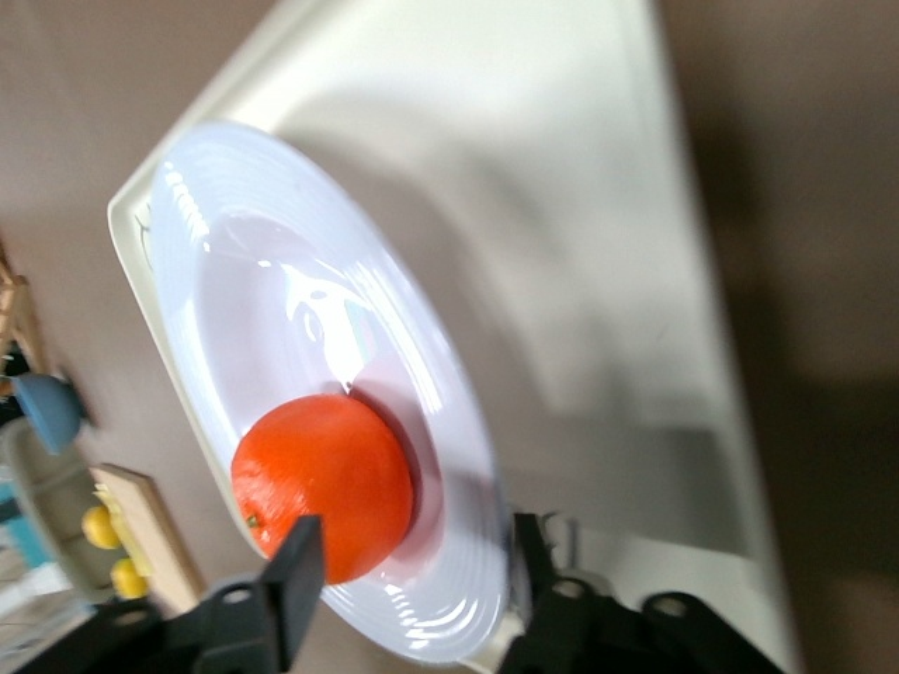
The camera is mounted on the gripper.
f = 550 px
Prompt: Which way is the orange at column 323, row 457 from the gripper, left or right? Tell me briefly.
Response: My answer: left.

Prompt: Tell me the sideways offset of the plate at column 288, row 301 relative to the end effector. Tell me briefly.
Response: Roughly 5.6 cm left.

Prompt: What is the forward (approach-axis) distance from the jaw tips to the orange at column 323, row 457? Tell me briefly.
Response: 2.4 cm more.

